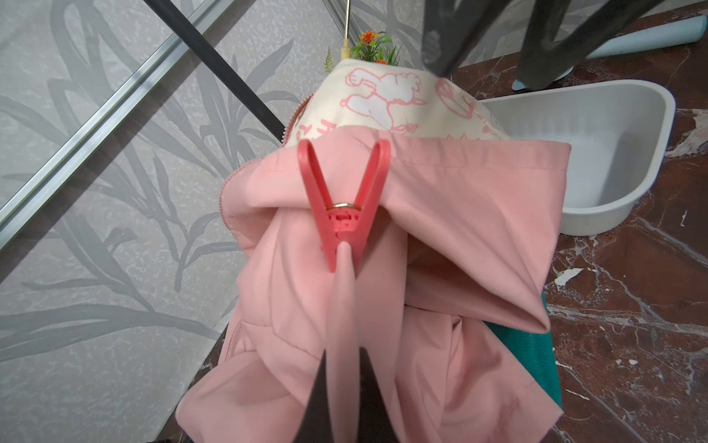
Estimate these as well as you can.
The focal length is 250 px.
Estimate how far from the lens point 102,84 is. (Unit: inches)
16.7 in, roughly.
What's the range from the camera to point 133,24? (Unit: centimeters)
43.8 cm.
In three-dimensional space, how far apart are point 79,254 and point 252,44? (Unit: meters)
~0.518 m
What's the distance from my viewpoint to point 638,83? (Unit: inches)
10.1 in from the camera.
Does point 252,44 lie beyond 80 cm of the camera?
no
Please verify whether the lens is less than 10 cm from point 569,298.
no
